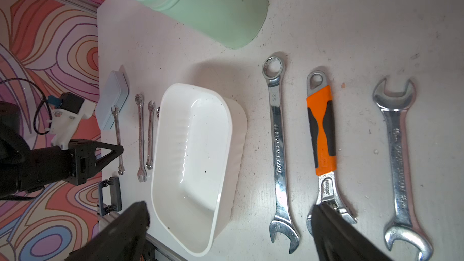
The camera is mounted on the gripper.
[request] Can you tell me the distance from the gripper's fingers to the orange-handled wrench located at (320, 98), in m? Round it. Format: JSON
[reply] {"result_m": 0.17}
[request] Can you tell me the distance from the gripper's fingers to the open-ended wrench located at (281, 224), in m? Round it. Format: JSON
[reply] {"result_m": 0.20}
